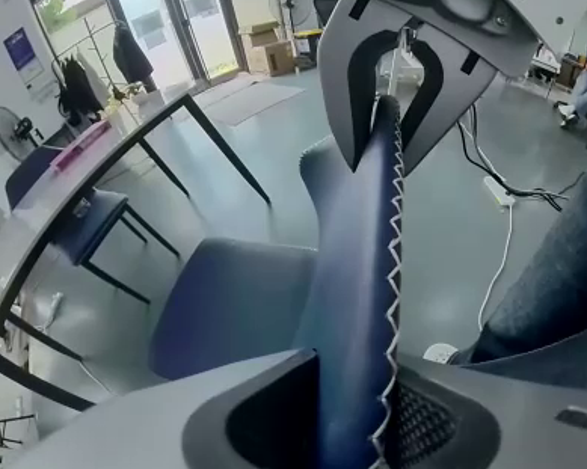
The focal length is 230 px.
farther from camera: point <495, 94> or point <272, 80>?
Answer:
point <272, 80>
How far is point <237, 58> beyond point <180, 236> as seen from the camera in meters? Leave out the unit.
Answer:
2.06
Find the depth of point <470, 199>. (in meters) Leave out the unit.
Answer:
0.97
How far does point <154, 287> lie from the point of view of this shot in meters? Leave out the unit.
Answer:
1.15
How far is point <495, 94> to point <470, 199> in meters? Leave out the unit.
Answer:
2.15
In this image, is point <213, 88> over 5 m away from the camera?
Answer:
Nope
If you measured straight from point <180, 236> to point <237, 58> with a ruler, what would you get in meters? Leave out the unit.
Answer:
3.67
